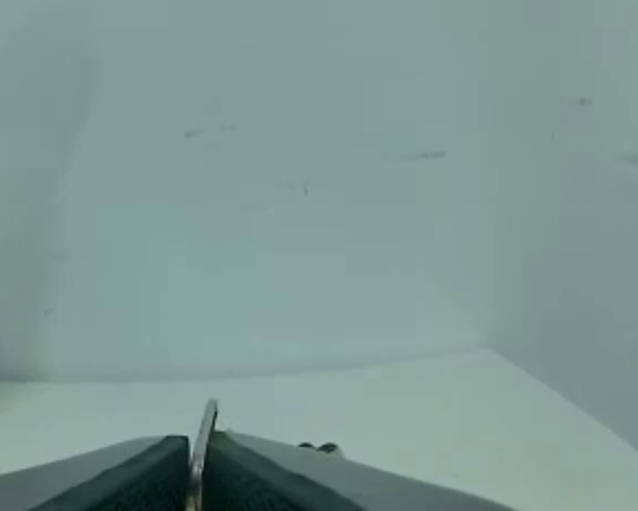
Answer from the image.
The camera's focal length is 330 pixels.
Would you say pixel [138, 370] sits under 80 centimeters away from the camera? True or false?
true
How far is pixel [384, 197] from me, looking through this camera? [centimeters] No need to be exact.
42 centimeters.
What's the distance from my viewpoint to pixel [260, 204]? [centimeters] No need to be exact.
I'd estimate 40 centimeters.
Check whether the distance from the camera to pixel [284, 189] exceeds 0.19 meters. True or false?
true
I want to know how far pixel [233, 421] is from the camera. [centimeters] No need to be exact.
Approximately 31 centimeters.
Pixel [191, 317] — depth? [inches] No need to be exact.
Somewhere near 16 inches.
